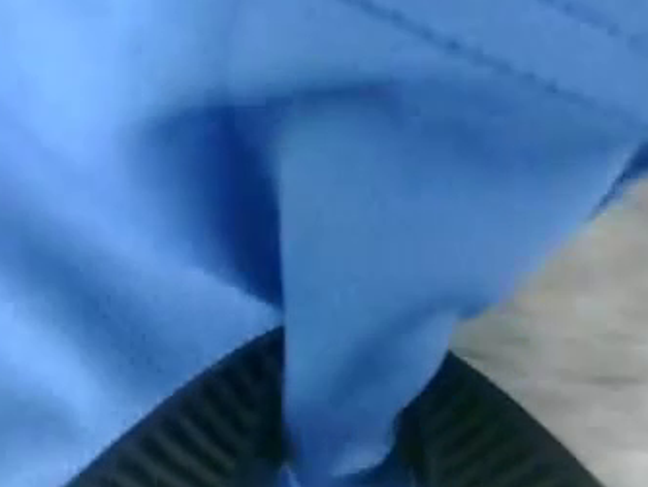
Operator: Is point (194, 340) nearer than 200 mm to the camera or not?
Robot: Yes.
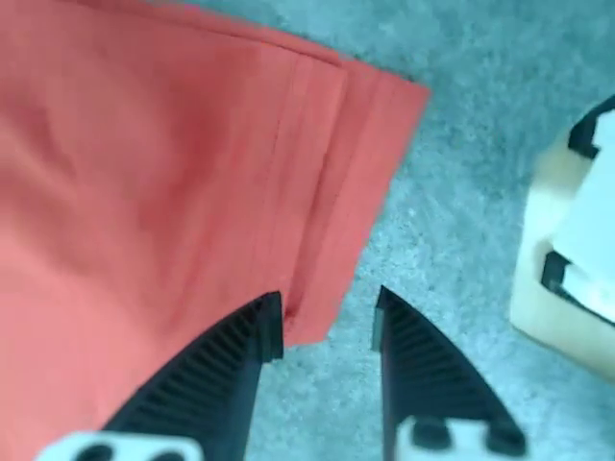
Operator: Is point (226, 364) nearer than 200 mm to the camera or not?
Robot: Yes.
